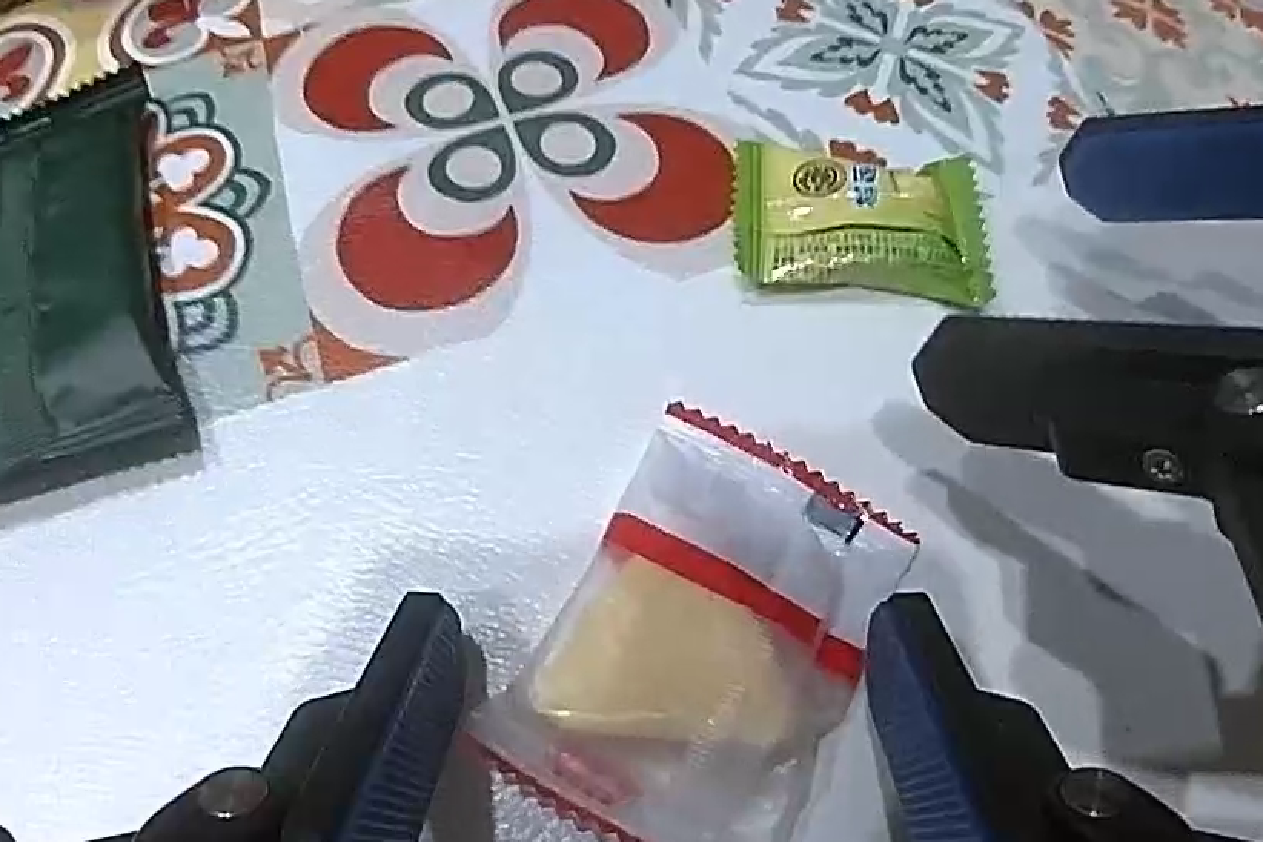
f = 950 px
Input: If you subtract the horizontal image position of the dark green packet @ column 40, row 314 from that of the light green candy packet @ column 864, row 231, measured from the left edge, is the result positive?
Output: yes
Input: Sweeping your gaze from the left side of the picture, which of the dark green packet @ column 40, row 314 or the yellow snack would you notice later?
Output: the yellow snack
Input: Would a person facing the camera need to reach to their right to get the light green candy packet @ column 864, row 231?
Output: no
